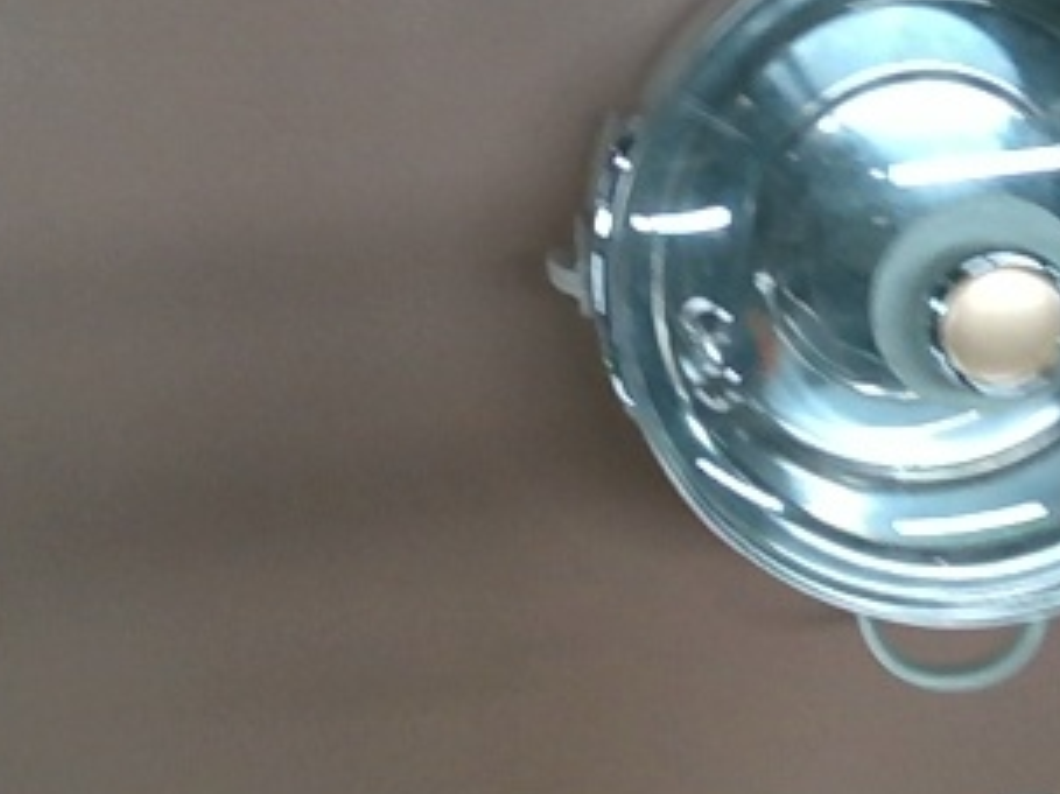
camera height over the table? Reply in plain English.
The camera is at 565 mm.

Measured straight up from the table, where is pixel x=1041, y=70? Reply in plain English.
It's 50 mm up.

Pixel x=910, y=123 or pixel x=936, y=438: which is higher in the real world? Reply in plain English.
It's pixel x=936, y=438.

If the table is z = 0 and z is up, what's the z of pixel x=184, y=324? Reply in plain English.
It's 0 mm up.

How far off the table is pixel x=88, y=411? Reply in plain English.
It's 0 mm up.

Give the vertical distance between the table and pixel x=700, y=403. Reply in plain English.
Its height is 109 mm.

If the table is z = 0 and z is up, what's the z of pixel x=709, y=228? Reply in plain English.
Its height is 78 mm.

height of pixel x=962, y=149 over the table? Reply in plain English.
It's 46 mm up.

